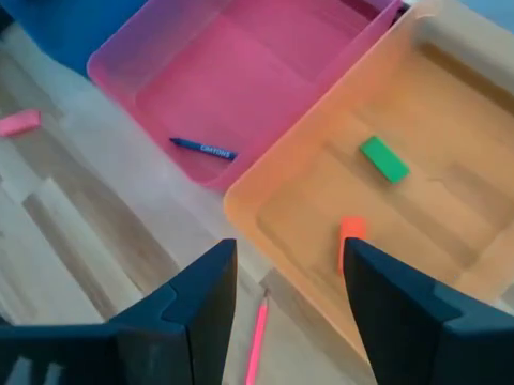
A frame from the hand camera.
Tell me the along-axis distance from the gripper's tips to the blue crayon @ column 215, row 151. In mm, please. Roughly 249 millimetres ahead of the tips.
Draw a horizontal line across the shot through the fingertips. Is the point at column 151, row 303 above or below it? In the shot, the point at column 151, row 303 is below the fingertips.
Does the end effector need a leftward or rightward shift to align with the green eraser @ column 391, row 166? From what I can see, right.
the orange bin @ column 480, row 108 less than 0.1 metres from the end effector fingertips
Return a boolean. False
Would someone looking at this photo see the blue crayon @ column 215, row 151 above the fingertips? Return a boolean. True.
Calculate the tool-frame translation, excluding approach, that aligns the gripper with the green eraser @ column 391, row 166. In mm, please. Move the gripper 107 millimetres right and 32 millimetres down.
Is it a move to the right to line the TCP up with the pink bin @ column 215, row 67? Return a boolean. False
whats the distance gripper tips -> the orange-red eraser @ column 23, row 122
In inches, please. I estimate 16.9 inches.
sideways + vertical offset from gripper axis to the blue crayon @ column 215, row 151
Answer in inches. The in-plane displacement from the gripper axis to the blue crayon @ column 215, row 151 amounts to 2.2 inches left and 1.1 inches down.
